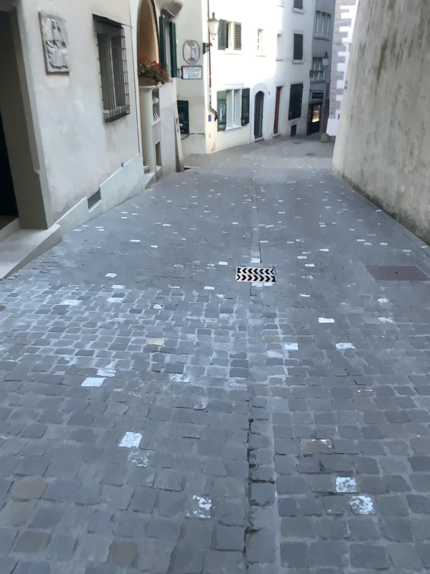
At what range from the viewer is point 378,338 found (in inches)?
119

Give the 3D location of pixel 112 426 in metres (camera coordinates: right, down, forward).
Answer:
(-0.45, 0.64, 2.09)

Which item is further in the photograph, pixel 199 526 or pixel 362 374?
pixel 362 374

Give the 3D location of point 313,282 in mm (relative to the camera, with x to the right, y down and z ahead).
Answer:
(863, 16, 4121)

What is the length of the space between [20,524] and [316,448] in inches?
45.5

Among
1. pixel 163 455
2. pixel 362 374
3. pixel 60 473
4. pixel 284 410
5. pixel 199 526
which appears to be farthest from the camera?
pixel 362 374

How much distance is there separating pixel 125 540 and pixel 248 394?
1.04 m

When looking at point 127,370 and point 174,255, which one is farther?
point 174,255

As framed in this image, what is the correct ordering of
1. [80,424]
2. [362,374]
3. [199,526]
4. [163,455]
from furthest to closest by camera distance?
[362,374], [80,424], [163,455], [199,526]

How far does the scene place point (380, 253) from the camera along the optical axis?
4898 mm

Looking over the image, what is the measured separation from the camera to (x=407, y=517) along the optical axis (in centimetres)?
163

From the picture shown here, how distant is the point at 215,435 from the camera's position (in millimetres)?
2088

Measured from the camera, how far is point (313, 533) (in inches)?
61.9

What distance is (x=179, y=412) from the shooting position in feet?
7.34

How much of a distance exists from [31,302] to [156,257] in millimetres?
1533

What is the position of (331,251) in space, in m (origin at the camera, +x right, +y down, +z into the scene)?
(1.23, -0.31, 4.97)

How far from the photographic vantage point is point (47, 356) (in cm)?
269

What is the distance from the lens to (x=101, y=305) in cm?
352

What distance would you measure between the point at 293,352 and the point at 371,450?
966 mm

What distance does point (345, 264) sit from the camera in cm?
457

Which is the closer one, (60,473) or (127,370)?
(60,473)

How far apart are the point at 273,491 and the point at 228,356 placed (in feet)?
3.64

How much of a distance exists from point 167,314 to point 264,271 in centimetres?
134
